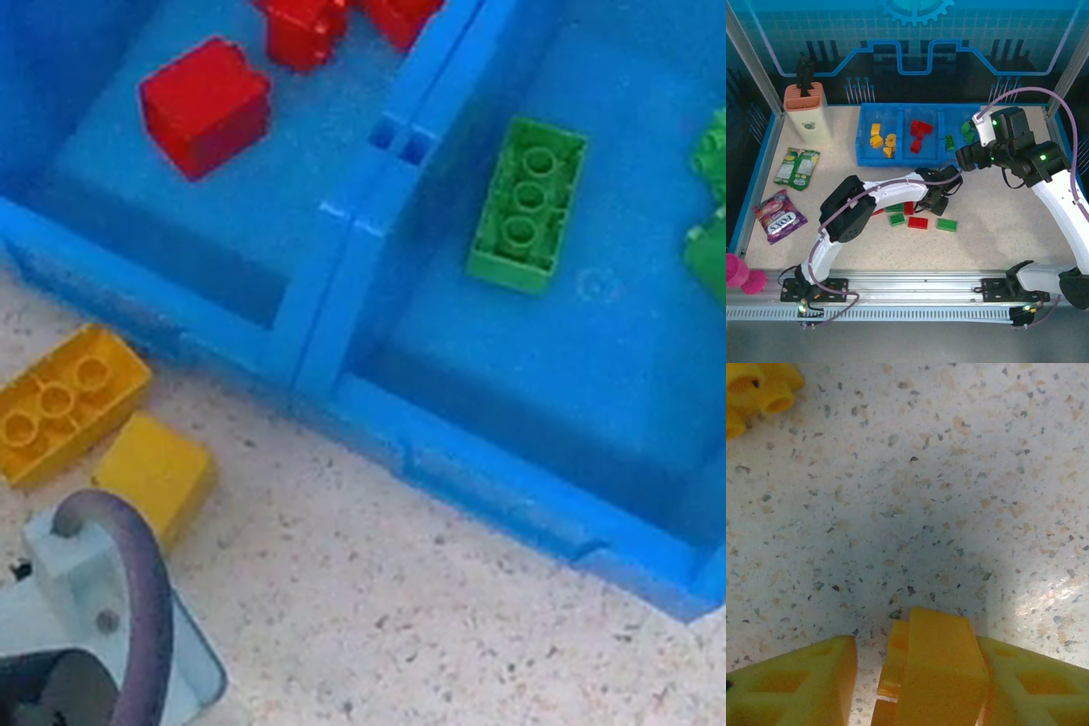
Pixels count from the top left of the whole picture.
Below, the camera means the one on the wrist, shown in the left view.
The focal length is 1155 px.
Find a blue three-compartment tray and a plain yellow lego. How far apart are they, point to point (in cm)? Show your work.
Blue three-compartment tray: pixel (548, 489), depth ≈ 36.7 cm
Plain yellow lego: pixel (151, 474), depth ≈ 38.9 cm
Difference in the image plane ≈ 13.0 cm
Depth difference = 38.9 − 36.7 = 2.2 cm
Straight-line distance = √(difference in the image plane² + depth difference²) = √(13.0² + 2.2²) = 13.2 cm
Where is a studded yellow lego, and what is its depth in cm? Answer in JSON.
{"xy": [59, 403], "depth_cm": 41.5}
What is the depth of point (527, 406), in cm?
43.2
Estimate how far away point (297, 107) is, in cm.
47.4
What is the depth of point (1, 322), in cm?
44.0
